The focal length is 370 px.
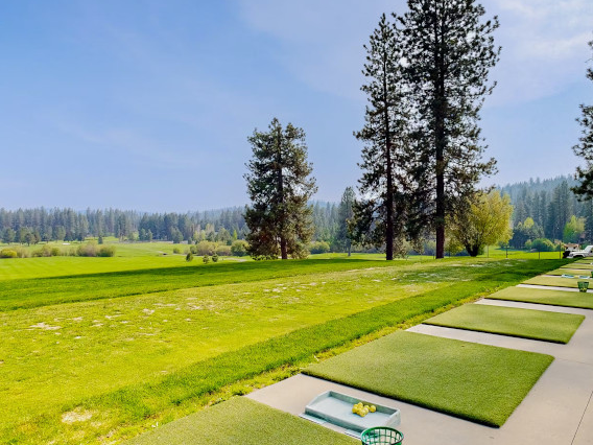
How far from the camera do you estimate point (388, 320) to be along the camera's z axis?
679 cm

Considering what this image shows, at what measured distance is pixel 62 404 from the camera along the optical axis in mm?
3504

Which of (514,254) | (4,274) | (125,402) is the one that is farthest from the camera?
(514,254)

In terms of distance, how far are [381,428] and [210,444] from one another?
1345 millimetres

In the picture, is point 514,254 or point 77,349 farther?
point 514,254

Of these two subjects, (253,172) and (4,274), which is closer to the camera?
(253,172)

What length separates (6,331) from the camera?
6010 millimetres

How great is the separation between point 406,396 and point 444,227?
64.1 feet

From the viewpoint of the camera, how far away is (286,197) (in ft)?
96.8

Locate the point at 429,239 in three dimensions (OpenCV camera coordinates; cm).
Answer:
(856, 111, 2470)

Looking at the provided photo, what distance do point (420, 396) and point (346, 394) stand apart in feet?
2.37

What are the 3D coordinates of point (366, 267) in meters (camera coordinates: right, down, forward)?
(3.04, 1.98, 16.53)

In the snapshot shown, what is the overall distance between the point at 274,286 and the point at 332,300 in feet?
8.58

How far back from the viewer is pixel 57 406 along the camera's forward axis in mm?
3468

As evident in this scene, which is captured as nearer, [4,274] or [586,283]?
[586,283]

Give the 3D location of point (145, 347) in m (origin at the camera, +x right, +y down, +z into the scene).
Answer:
(-2.20, 1.81, 5.32)

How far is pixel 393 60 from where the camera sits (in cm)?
2367

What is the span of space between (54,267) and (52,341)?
49899 millimetres

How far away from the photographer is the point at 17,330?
611 cm

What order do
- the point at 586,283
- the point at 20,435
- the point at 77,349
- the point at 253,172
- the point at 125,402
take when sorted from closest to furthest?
1. the point at 20,435
2. the point at 125,402
3. the point at 77,349
4. the point at 586,283
5. the point at 253,172

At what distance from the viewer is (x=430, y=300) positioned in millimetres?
8630

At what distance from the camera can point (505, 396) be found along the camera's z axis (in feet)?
12.4

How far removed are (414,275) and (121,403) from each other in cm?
1157
